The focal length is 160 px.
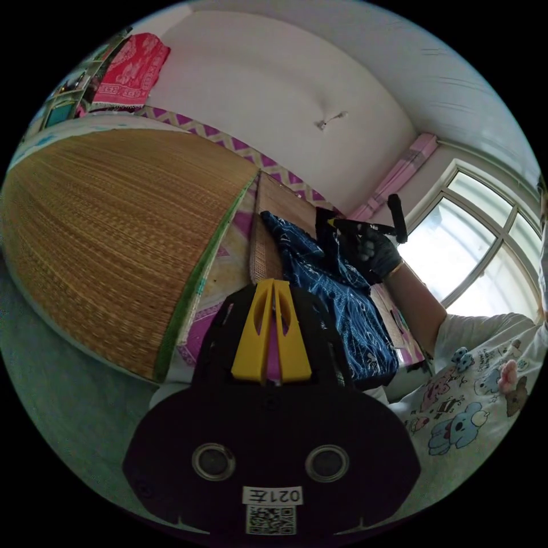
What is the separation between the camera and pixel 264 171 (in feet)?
5.60

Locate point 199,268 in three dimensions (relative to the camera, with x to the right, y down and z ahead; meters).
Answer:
(-0.113, -0.015, 0.218)

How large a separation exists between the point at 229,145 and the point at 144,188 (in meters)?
1.83

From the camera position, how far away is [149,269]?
0.17m

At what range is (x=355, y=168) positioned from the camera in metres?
1.71

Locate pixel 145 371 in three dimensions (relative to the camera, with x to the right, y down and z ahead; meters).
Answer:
(-0.126, 0.090, 0.107)

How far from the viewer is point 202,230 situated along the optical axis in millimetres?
283

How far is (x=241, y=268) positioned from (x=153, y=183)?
12.21 inches

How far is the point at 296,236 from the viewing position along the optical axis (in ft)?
1.98

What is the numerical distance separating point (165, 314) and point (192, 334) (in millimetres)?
45

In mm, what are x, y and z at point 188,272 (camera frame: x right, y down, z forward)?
(-123, -8, 201)

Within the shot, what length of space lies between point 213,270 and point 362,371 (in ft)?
1.33

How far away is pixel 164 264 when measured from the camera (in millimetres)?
185

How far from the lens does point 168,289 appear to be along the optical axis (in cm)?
16.8

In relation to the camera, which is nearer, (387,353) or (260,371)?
(260,371)

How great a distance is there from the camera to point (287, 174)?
1781 mm

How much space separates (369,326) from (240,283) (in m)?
0.48

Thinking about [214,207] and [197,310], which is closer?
[197,310]

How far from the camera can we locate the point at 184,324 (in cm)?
15.9

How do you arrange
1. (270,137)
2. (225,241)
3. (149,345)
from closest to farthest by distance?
(149,345) → (225,241) → (270,137)

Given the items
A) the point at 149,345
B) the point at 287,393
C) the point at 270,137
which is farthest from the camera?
the point at 270,137

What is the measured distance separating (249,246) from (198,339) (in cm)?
26.4

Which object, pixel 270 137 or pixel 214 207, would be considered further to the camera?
pixel 270 137
